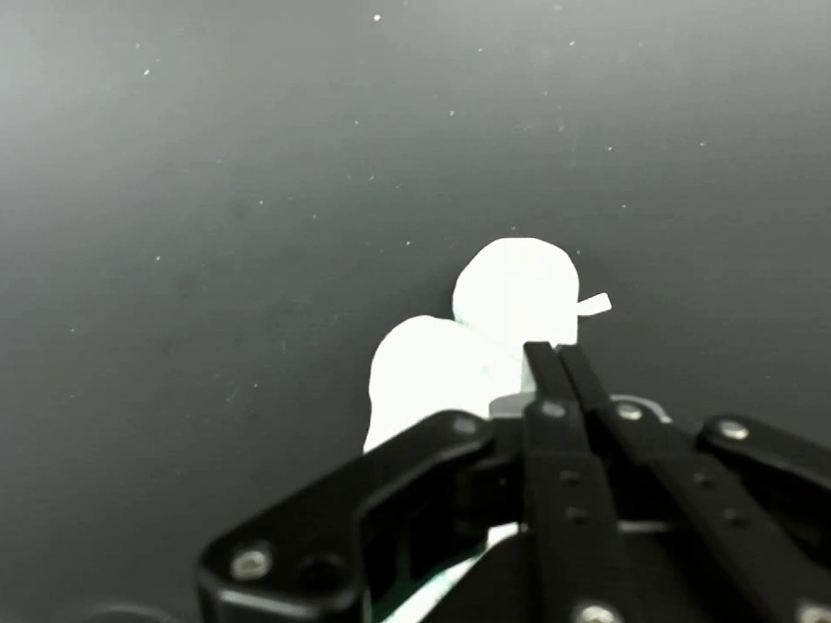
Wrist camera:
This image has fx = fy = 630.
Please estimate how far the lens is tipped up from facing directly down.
approximately 13 deg
